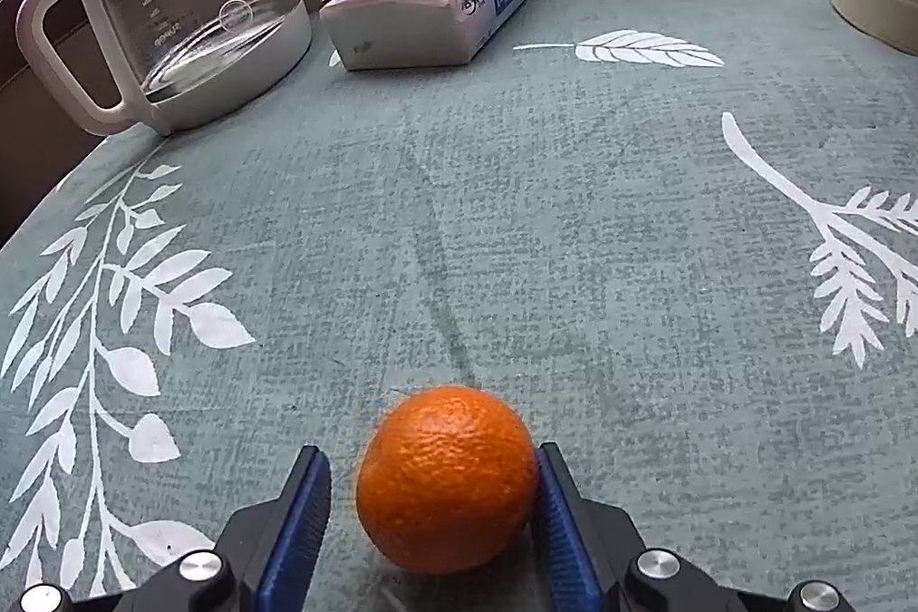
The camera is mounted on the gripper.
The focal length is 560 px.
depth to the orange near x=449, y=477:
4.0 inches
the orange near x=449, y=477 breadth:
1.4 inches
